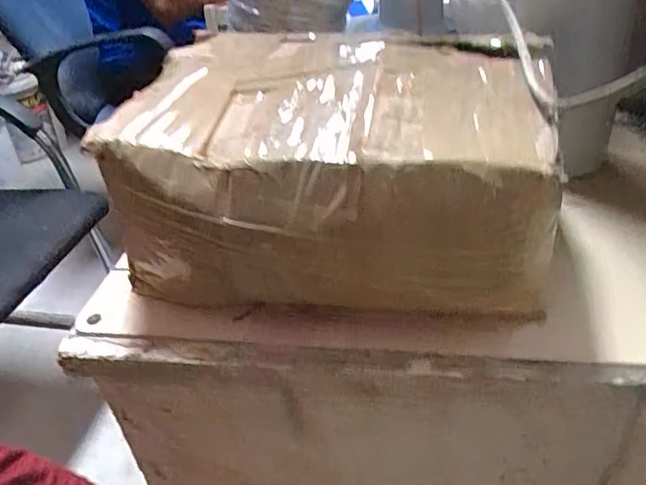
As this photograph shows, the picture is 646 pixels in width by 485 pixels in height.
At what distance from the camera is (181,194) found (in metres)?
0.254

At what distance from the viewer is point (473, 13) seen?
713 mm

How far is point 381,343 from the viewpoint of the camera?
272 millimetres

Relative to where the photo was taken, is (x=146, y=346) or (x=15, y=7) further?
(x=15, y=7)

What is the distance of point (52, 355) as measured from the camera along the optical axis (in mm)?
1369

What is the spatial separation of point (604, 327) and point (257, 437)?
0.202m

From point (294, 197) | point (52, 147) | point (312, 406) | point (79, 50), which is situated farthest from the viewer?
point (79, 50)

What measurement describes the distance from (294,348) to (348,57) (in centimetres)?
15.8

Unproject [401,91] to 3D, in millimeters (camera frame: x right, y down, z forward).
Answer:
(38, -73, 257)

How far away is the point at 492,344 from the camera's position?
0.265 m

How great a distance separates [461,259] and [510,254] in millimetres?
24

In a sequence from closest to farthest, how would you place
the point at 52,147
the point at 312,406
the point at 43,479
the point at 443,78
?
the point at 443,78
the point at 312,406
the point at 43,479
the point at 52,147

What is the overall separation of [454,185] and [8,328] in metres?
1.455

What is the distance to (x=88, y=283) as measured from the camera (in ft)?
5.044

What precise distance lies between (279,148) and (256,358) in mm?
110

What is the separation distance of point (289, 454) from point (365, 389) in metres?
0.081

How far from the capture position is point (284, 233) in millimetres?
244

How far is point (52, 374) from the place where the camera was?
136.2 centimetres

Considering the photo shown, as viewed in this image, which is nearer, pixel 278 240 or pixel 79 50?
pixel 278 240

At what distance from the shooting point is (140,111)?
28.3cm

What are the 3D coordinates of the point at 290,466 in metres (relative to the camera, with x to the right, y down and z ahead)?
(-0.020, 0.137, 0.325)

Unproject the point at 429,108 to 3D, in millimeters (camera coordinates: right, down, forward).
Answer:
(50, -63, 250)

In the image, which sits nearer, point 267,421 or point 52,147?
point 267,421
